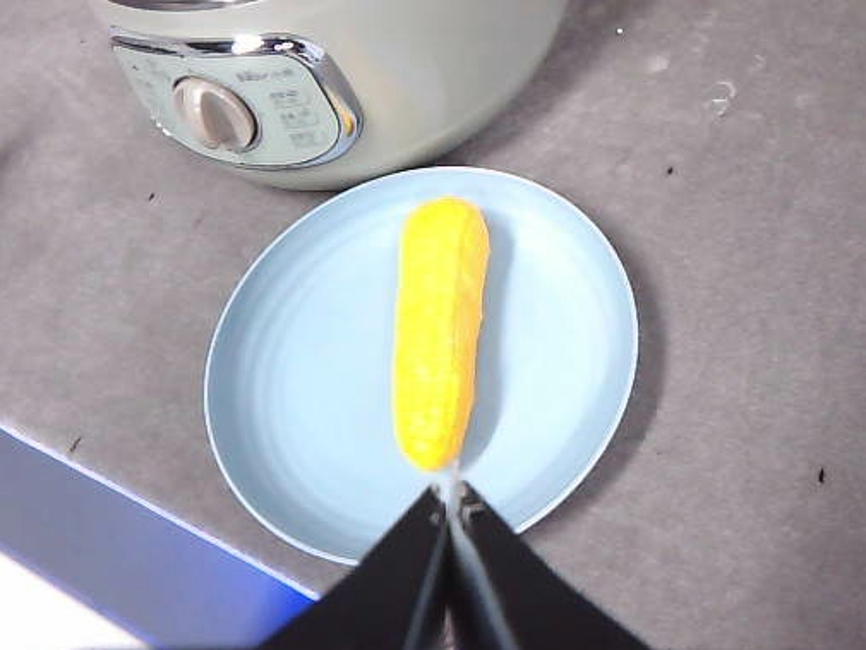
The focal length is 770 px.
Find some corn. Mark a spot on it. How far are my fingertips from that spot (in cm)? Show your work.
Where the fingertips would meet: at (450, 503), depth ≈ 13.4 cm
Corn: at (443, 246), depth ≈ 35.4 cm
Ahead = object depth - fingertip depth = 35.4 - 13.4 = 22.0 cm
Right of the fingertips ≈ -0.3 cm
Down from the fingertips ≈ -7.6 cm
Straight-line distance = sqrt(ahead^2 + right^2 + down^2) = sqrt(22.0^2 + (-0.3)^2 + (-7.6)^2) = 23.3 cm
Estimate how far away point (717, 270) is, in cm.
36.0
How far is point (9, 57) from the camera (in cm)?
57.9
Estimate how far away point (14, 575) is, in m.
0.397
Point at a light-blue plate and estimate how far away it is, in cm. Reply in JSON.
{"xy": [297, 374], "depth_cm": 38.3}
